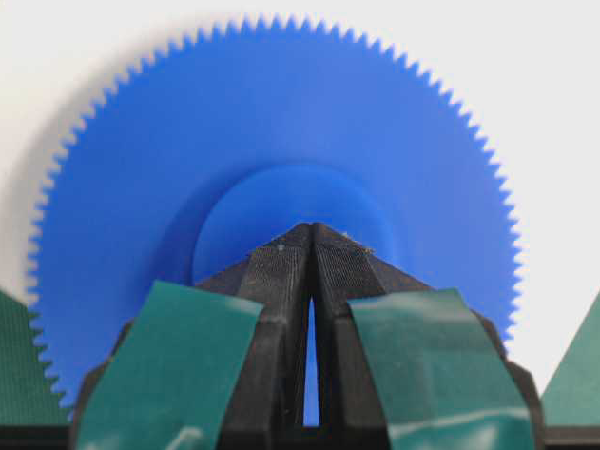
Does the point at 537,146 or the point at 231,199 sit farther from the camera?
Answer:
The point at 537,146
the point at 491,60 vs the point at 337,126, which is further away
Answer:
The point at 491,60
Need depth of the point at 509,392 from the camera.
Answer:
About 6.9 cm
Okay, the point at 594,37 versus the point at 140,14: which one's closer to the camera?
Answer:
The point at 140,14
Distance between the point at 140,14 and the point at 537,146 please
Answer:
About 14.1 cm
